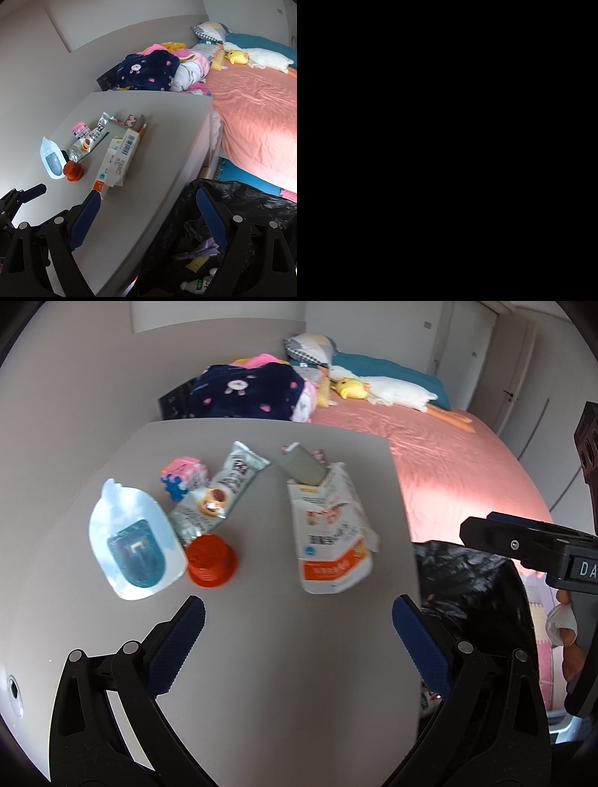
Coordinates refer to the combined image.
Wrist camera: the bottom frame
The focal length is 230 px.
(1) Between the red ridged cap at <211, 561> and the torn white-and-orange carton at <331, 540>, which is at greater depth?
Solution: The farther one is the torn white-and-orange carton.
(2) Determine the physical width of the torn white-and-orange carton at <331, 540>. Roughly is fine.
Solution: It's about 66 millimetres across.
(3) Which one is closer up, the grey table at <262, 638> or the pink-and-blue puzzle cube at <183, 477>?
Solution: I'd say the grey table.
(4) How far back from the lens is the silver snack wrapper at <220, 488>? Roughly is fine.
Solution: 224 millimetres, roughly.
